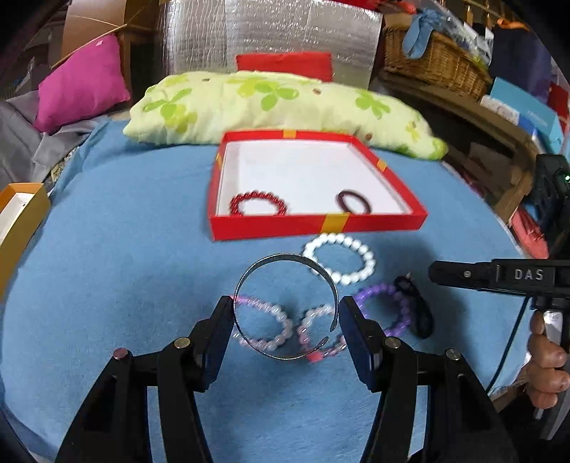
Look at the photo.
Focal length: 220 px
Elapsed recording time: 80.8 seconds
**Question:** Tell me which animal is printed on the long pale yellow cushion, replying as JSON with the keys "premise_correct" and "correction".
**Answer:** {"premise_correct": false, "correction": "The long pale yellow cushion has a green leaf or flower pattern, not an animal."}

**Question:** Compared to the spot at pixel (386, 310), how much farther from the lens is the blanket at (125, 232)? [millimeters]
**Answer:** ~38 mm

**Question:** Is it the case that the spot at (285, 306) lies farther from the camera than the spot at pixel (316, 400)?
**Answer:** yes

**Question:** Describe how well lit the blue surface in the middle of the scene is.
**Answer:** The blue surface is brightly and fairly evenly lit.

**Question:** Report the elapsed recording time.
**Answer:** The elapsed recording time is 80.8 seconds.

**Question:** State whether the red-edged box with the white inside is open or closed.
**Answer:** The red-edged box is open, with its white inside showing.

